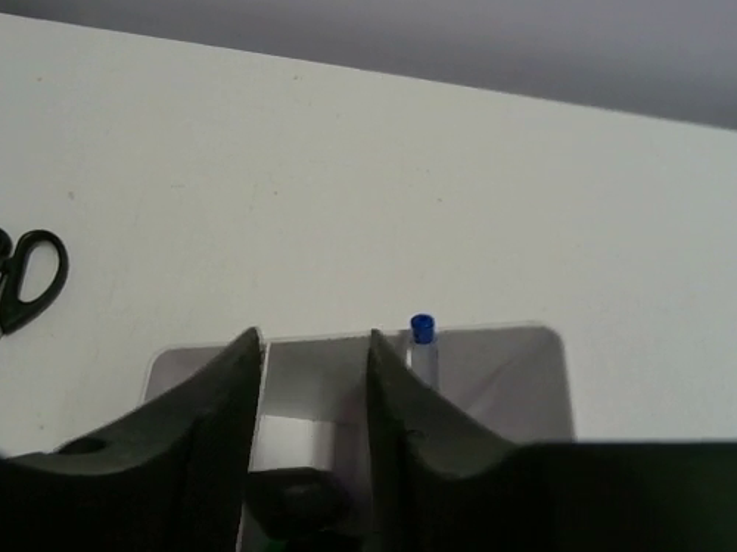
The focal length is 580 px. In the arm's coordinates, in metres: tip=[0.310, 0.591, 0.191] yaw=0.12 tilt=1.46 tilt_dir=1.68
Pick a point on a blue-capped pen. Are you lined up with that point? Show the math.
Blue-capped pen: pixel (420, 334)
Spot straight below the gripper: (278, 488)
Gap right in the picture ≈ 0.040 m
Gap up in the picture ≈ 0.024 m
Picture right, in the arm's axes = (cos(yaw), sin(yaw)) = (cos(0.12), sin(0.12)) = (0.993, 0.120)
Picture up, in the arm's axes = (-sin(yaw), cos(yaw)) = (-0.120, 0.993)
Move = gap right * picture right + gap up * picture up = 0.040 * (0.993, 0.120) + 0.024 * (-0.120, 0.993) = (0.037, 0.029) m
New position = tip + move = (0.310, 0.591) + (0.037, 0.029) = (0.347, 0.620) m
Distance to move = sqrt(0.037^2 + 0.029^2) = 0.047 m
Lined up (within 0.02 m)? 0.047 >= 0.02, so no
